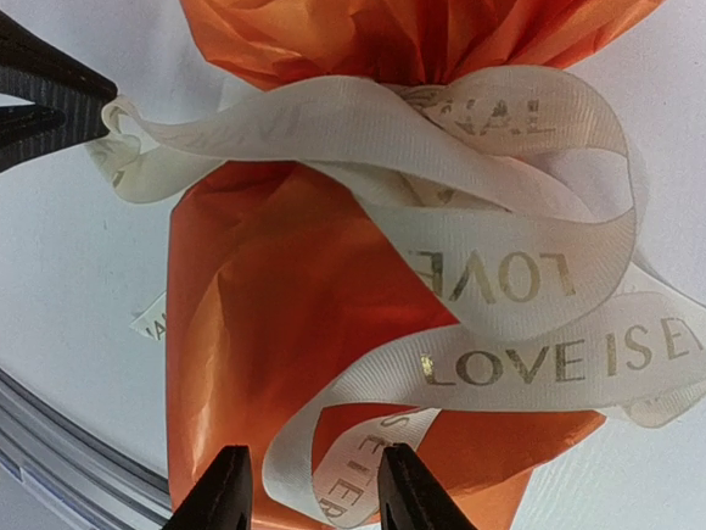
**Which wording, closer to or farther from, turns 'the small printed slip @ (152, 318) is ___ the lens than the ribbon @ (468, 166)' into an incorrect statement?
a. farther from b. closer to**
b. closer to

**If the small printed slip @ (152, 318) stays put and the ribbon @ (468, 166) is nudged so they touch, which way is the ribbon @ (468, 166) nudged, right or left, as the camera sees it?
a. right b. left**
b. left

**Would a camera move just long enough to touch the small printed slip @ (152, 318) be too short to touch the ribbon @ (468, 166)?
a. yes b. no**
b. no

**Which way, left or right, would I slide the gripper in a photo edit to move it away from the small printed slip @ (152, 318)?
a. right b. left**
a. right

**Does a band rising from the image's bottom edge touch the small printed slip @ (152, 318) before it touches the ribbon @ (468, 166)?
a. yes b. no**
a. yes

